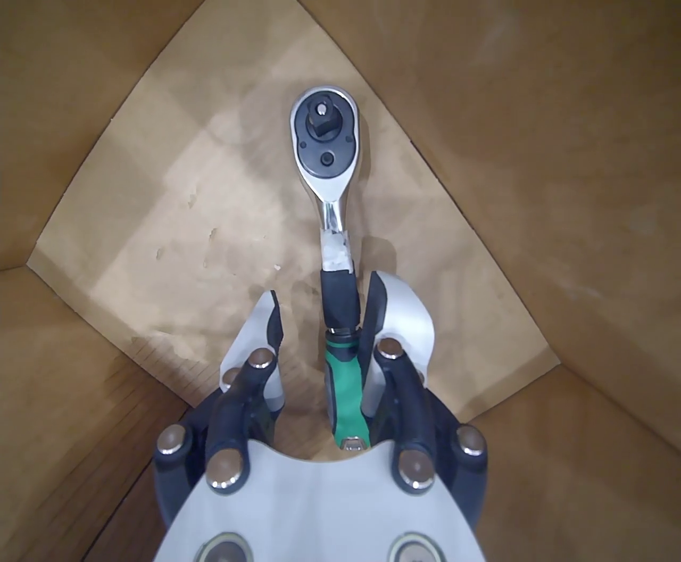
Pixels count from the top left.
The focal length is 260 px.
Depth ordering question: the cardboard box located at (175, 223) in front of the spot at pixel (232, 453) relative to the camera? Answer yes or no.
No.
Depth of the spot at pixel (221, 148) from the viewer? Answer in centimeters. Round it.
Approximately 13 centimeters.
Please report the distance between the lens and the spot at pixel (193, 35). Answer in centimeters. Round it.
Approximately 11 centimeters.
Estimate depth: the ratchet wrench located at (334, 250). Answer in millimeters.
Approximately 126 millimeters.
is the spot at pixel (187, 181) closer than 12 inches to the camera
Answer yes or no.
Yes.
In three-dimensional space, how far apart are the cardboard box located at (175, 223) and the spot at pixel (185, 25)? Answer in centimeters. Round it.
Approximately 10 centimeters.
